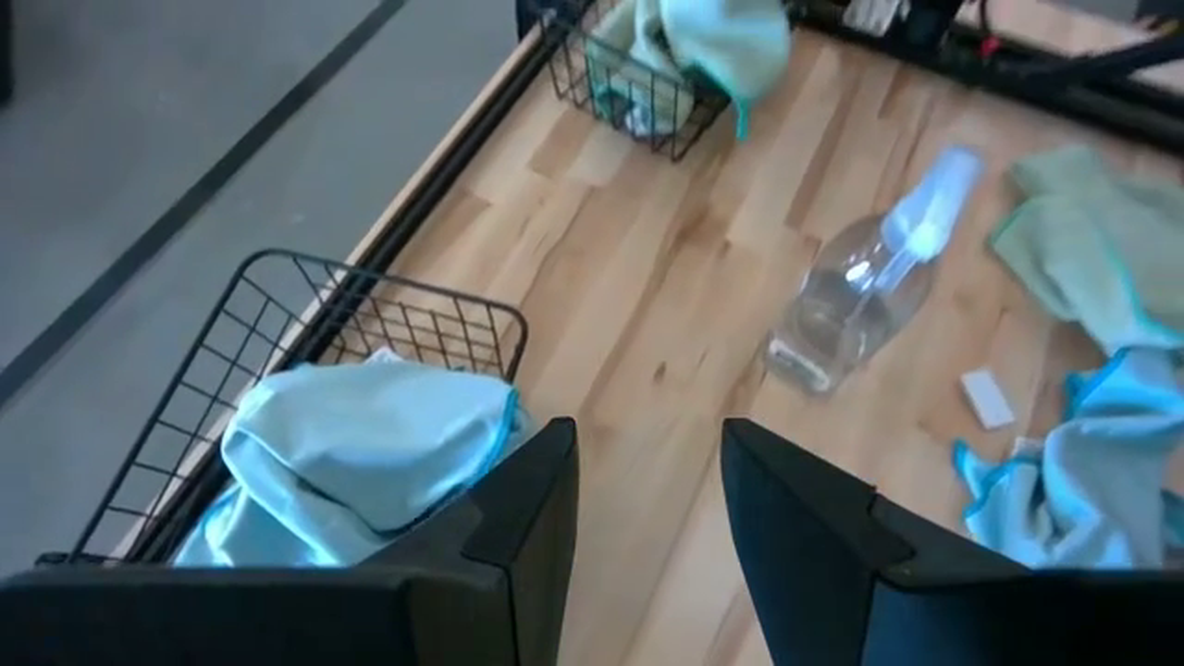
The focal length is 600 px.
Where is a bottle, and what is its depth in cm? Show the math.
Location: (870, 278)
Endpoints: (843, 232), (918, 307)
Size in the image = √((918 − 843)² + (307 − 232)²) = 106 px
Real size ≈ 6.8 cm
Distance = focal length × real size ÷ size in the image = 600 × 6.8 ÷ 106 = 38.5 cm
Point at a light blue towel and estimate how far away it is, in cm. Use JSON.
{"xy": [1075, 507], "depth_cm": 44.2}
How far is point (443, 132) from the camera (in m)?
1.710
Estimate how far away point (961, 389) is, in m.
0.532
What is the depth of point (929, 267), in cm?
37.5
